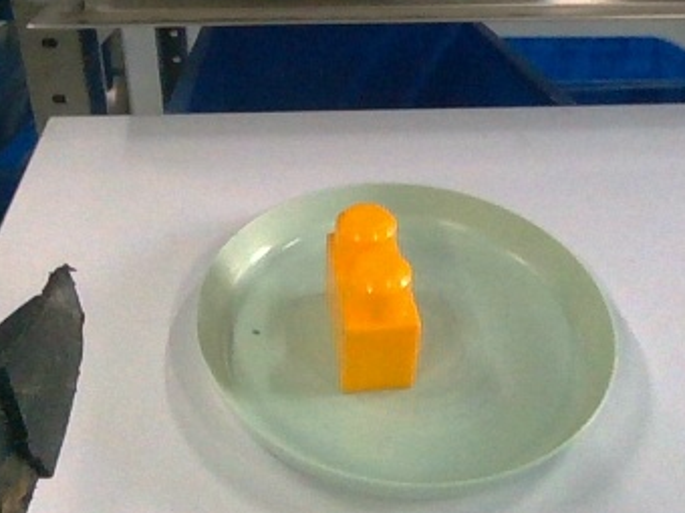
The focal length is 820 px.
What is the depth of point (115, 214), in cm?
44.3
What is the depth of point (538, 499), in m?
0.30
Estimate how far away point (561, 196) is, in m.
0.47
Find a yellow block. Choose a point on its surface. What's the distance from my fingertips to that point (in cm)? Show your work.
Where the fingertips would meet: pixel (407, 325), depth ≈ 10.0 cm
Yellow block: pixel (371, 300), depth ≈ 31.9 cm
Forward = object depth − fingertip depth = 31.9 − 10.0 = 21.9 cm
Right of the fingertips ≈ 0.5 cm
Down from the fingertips ≈ 4.0 cm
Total distance = √(forward² + right² + down²) = √(21.9² + 0.5² + 4.0²) = 22.3 cm
